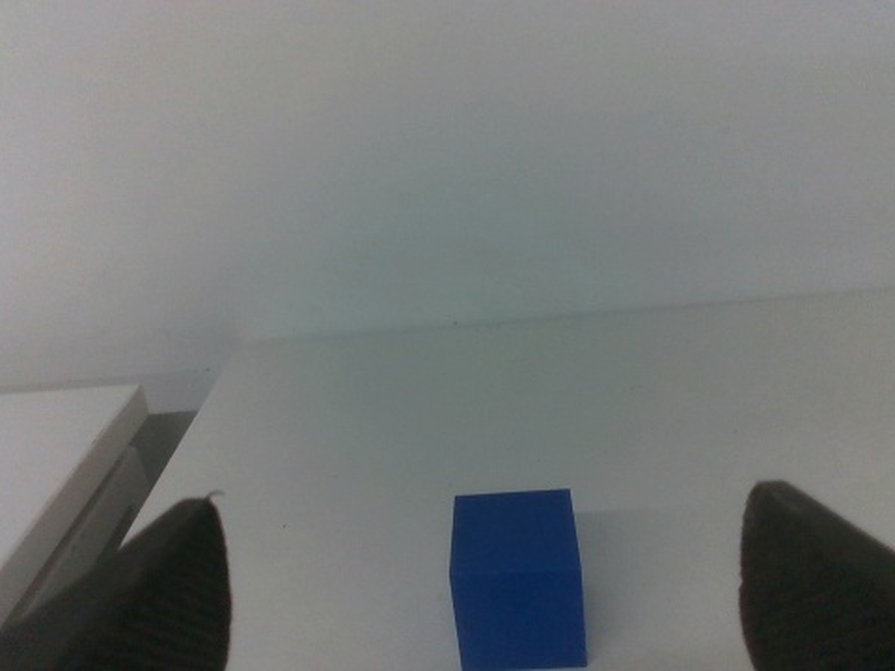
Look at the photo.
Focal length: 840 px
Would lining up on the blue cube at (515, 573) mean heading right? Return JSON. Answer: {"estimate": true}
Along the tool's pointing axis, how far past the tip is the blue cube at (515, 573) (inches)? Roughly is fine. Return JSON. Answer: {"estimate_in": 6}
